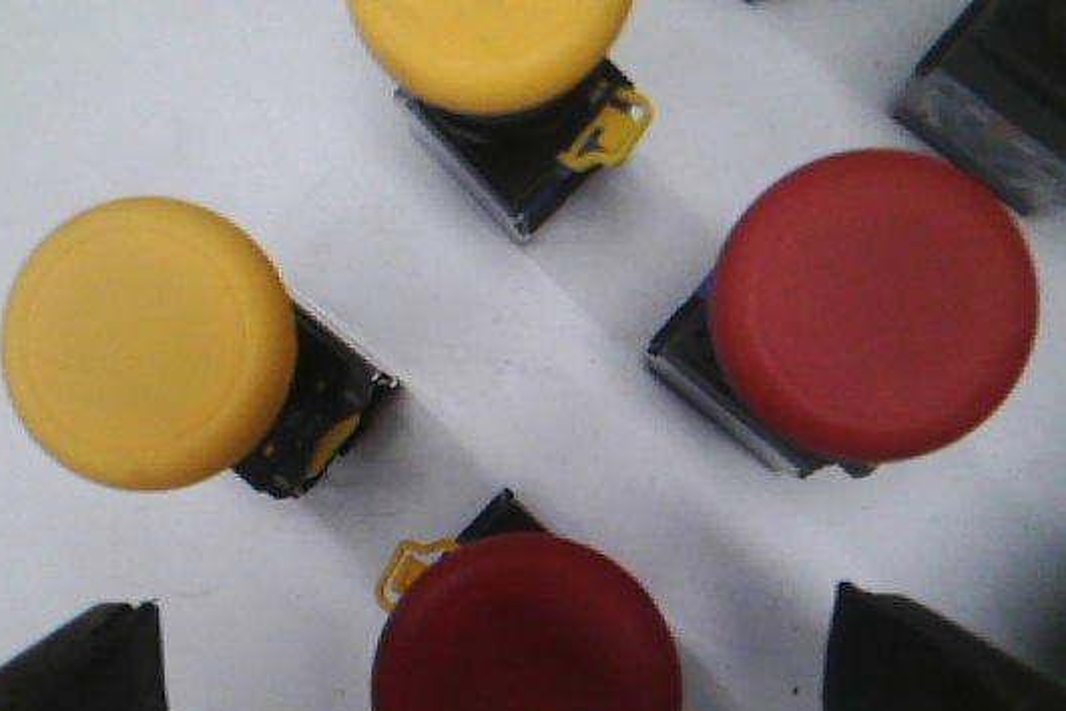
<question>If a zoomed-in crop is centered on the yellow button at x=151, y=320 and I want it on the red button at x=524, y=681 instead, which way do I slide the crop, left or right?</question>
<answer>right</answer>
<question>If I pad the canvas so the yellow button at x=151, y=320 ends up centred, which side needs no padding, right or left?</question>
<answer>right</answer>
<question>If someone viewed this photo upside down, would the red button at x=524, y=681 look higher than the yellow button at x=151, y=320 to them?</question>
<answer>yes</answer>
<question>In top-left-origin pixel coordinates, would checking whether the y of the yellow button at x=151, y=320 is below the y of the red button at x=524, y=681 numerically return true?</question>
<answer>yes</answer>
